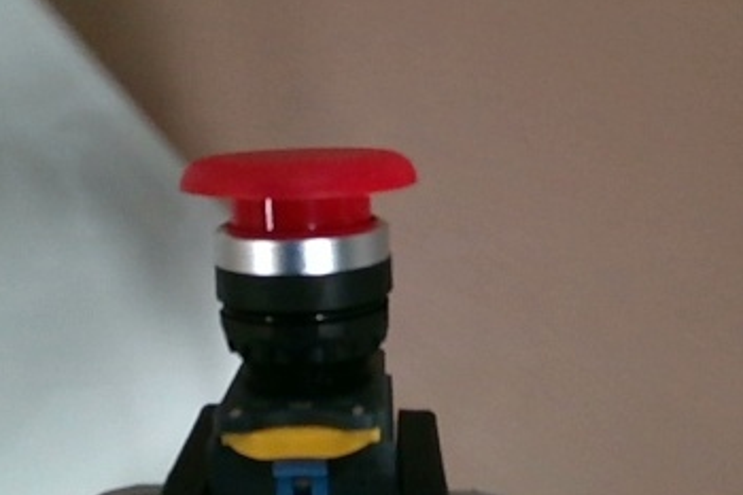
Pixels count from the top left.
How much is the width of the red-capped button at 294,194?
1.5 centimeters
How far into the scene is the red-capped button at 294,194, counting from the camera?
13.1 centimeters
